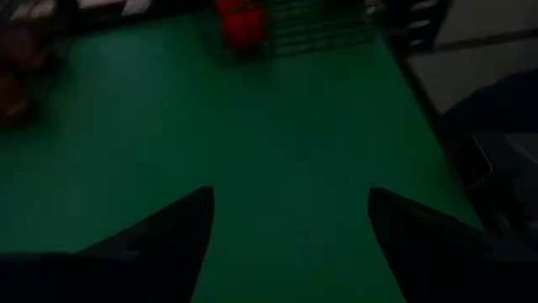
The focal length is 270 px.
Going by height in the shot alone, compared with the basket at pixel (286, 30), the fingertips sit lower.
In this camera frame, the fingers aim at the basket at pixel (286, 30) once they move up.
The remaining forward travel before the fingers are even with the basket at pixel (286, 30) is 40 cm.
